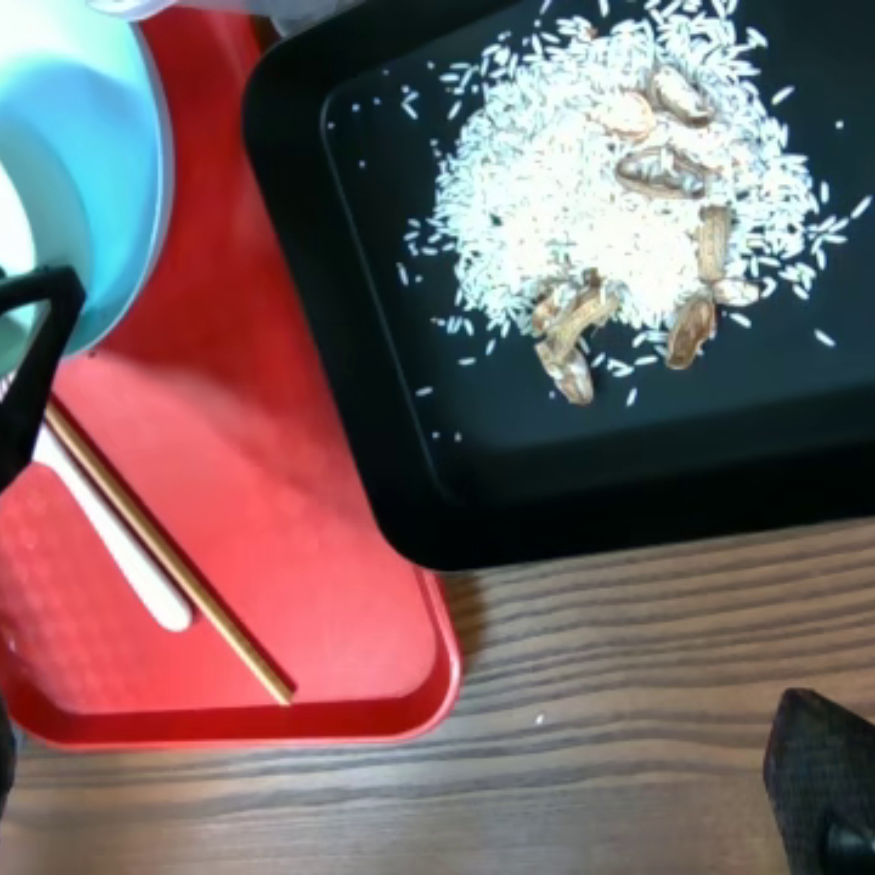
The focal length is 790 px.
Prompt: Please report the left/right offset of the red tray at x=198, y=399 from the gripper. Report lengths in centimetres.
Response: 8.6 centimetres to the left

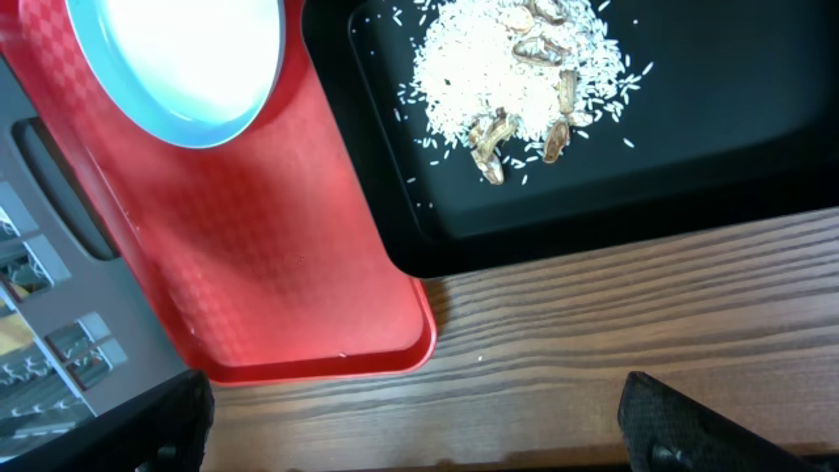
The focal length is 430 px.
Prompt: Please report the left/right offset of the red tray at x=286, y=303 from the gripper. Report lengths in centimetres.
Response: 11.9 centimetres to the left

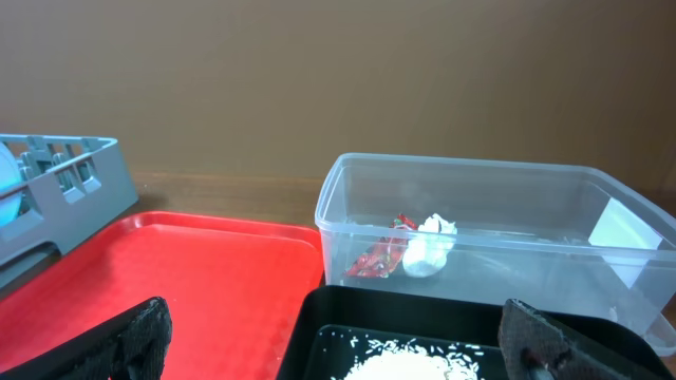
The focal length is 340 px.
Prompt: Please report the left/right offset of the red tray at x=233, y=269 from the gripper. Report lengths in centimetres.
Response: 11.9 centimetres to the left

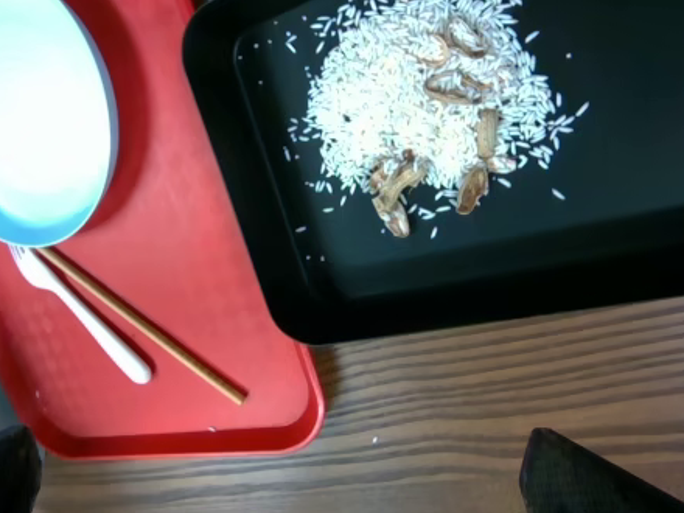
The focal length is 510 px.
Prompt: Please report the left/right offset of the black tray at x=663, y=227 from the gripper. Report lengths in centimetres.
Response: 18.2 centimetres to the right

